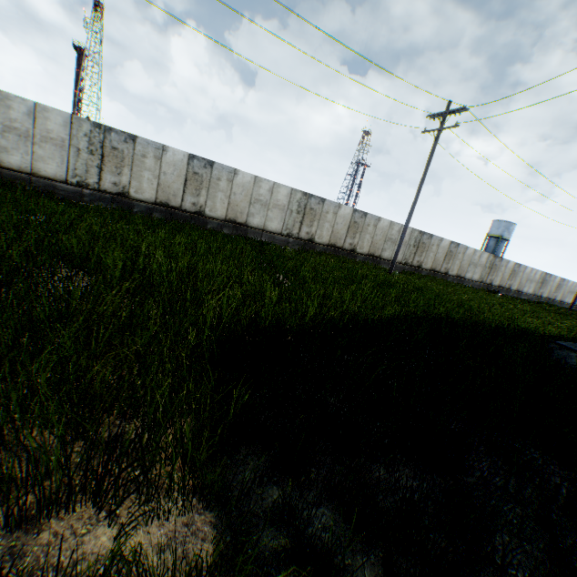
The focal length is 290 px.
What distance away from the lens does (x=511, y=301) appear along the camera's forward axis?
866 inches

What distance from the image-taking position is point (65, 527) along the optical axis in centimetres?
151

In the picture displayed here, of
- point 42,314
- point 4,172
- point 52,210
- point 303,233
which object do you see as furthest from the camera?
point 303,233

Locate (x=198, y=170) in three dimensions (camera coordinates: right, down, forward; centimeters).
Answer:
(-473, -622, 1535)

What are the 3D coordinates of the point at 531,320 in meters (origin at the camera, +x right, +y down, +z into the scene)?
(9.78, 1.29, 11.73)

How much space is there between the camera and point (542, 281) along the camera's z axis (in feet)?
113

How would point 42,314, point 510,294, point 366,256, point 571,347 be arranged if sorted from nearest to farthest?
point 42,314 → point 571,347 → point 366,256 → point 510,294

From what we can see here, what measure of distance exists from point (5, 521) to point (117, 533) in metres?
0.60

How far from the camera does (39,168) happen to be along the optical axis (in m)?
12.7

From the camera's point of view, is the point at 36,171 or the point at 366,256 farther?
the point at 366,256

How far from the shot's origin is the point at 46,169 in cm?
1280

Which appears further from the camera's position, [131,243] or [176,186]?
[176,186]

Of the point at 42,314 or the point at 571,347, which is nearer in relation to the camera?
the point at 42,314

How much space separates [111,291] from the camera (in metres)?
4.16

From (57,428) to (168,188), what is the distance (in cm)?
1560

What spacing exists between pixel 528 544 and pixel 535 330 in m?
10.3

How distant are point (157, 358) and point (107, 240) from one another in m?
5.63

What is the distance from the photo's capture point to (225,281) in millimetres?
5317

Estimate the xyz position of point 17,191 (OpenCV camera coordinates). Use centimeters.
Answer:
(-960, -344, 1030)

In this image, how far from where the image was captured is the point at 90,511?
1.61 meters

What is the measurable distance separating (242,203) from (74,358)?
50.6 feet

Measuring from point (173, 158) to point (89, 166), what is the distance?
146 inches

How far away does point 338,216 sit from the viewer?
19.8m
